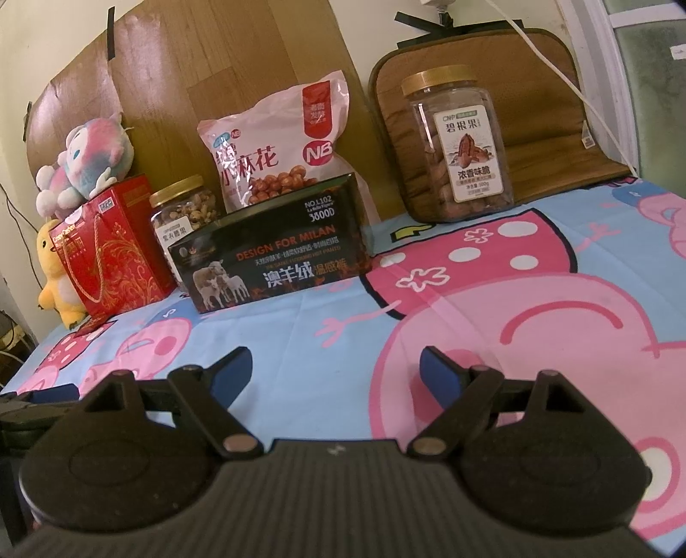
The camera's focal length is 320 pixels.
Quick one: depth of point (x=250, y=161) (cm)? The camera is 40.7 centimetres from point (x=250, y=161).
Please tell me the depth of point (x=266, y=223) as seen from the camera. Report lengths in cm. It's about 28.2 centimetres away.
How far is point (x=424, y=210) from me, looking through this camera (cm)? Close to 40.0 centimetres.
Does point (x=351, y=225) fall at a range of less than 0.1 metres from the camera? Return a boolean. False
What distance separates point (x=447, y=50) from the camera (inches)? Approximately 14.3 inches.
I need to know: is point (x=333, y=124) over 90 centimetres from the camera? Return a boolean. False
